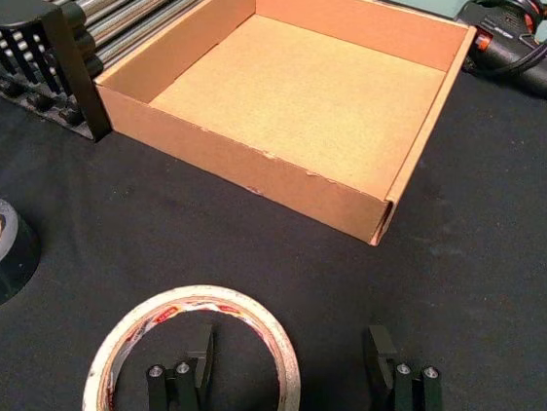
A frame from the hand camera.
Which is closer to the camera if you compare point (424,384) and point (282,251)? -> point (424,384)
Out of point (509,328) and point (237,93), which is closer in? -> point (509,328)
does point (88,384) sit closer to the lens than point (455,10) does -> yes
